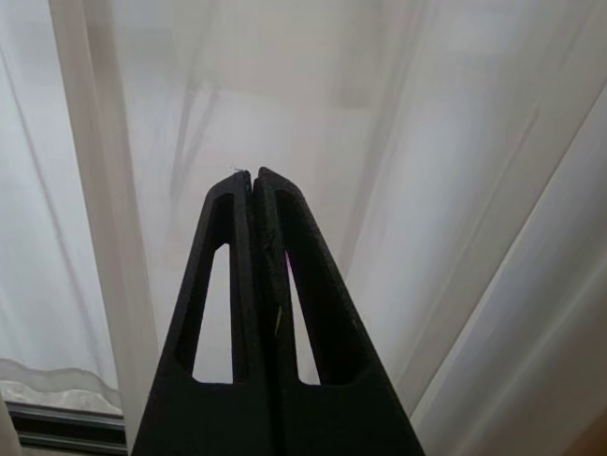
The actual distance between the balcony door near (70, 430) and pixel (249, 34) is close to 903 mm.
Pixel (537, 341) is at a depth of 685 mm.
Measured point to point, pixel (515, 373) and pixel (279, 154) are 368 mm apart.
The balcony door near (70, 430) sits 1102 mm from the camera.
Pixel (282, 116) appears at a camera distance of 573 mm.
